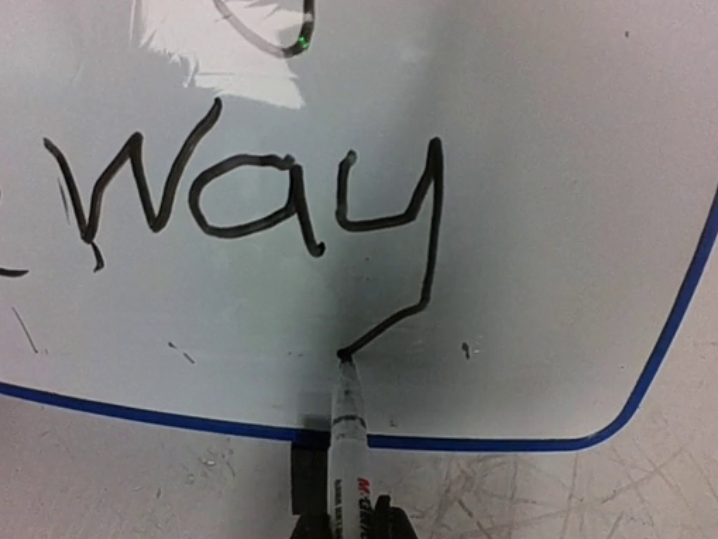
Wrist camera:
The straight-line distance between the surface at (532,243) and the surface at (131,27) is 11.5 cm.
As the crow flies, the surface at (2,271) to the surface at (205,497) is 10.5 cm.
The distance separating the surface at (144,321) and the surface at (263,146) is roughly 6.2 cm.
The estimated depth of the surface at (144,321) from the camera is 13.0 cm.
